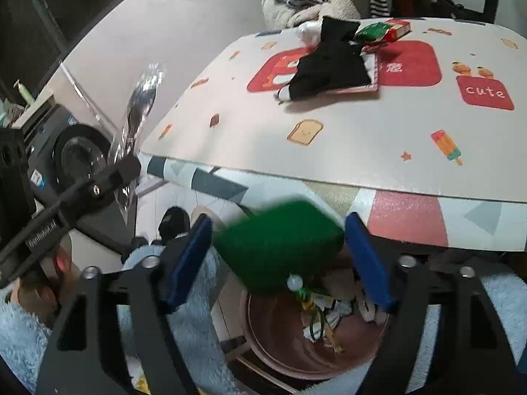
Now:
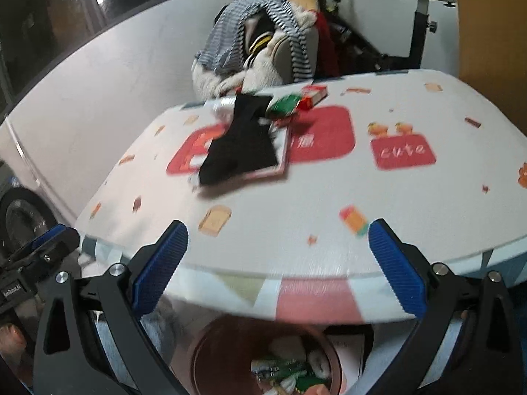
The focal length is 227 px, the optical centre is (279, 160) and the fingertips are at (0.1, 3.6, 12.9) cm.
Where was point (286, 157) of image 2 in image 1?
[377, 79]
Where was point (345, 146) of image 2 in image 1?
[432, 77]
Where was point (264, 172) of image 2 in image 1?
[358, 89]
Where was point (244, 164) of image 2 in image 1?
[336, 80]
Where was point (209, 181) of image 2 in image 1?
[300, 94]
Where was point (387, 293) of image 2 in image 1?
[474, 219]
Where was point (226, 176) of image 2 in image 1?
[317, 90]
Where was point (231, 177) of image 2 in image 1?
[323, 92]
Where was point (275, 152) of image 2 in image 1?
[367, 72]
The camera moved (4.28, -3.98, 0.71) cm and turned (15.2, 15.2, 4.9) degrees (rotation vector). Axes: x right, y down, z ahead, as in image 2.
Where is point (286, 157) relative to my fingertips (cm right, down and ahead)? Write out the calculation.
In image 1: (377, 79)
Lens distortion: too large to triangulate
Depth by eye: about 36.3 cm
Right of the camera = (x - centre x) * depth / focal length = (286 - 279) * 36.3 / 227 = 1.1 cm
Down from the camera = (y - centre y) * depth / focal length = (157 - 160) * 36.3 / 227 = -0.5 cm
Offset = (right, down, depth) - fingertips = (1.1, -0.5, 36.3) - (0.1, 3.6, 12.9) = (1.0, -4.1, 23.4) cm
If I closed now, would that point be between the fingertips? no
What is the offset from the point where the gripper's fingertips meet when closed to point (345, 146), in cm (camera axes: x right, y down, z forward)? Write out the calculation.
In image 1: (432, 77)
Lens distortion: too large to triangulate
Depth by eye: about 35.0 cm
Right of the camera: about 10.5 cm
Down from the camera: about -2.2 cm
Offset = (right, down, depth) - fingertips = (10.5, -2.2, 35.0) - (0.1, 3.6, 12.9) = (10.4, -5.8, 22.1) cm
If I closed now, would that point be between the fingertips? no
